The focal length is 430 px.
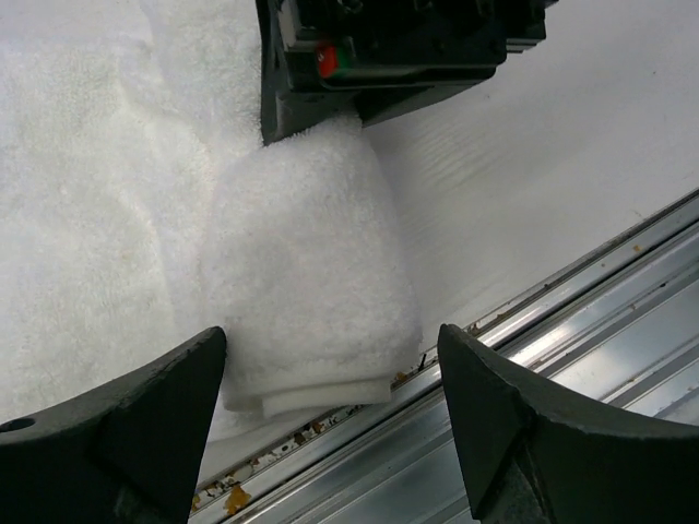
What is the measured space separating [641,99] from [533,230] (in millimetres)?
94

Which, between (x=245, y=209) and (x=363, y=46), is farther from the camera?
(x=245, y=209)

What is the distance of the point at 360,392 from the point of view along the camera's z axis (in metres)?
0.162

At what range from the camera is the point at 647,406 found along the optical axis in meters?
0.200

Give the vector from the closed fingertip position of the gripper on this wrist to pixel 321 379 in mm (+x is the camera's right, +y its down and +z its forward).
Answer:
(-5, 17, 6)

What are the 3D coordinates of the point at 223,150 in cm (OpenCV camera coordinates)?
(-5.6, -4.9, 17.8)

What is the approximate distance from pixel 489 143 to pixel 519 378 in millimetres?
159

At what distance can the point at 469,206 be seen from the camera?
220 millimetres

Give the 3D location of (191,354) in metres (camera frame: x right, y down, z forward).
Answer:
(-0.046, 0.025, 0.119)

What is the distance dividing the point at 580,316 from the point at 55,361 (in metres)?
0.254

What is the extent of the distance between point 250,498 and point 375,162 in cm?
16.7

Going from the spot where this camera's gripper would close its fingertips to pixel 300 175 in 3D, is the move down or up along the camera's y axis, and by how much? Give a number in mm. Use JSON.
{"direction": "up", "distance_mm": 58}

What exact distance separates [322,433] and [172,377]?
0.390 feet

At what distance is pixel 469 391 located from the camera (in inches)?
4.53

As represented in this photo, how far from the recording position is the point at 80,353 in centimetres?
20.0

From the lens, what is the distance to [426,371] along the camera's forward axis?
20.9 centimetres

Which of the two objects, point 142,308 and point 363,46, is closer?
point 363,46

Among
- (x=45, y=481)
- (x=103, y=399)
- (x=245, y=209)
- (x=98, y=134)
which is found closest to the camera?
(x=45, y=481)

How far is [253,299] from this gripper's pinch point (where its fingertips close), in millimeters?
33

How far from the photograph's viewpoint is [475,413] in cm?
11.0

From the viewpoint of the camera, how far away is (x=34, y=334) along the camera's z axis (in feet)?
0.653

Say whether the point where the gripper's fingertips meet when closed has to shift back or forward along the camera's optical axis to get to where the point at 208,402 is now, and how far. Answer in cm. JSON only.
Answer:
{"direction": "back", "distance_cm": 1.8}

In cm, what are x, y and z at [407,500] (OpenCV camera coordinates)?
(2.4, 11.0, 19.8)

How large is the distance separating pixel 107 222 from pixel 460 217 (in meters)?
0.177

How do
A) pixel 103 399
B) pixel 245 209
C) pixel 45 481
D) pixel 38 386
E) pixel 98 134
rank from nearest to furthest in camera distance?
pixel 45 481 → pixel 103 399 → pixel 245 209 → pixel 38 386 → pixel 98 134

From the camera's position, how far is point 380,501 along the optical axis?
199 mm

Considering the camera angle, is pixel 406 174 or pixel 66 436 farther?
pixel 406 174
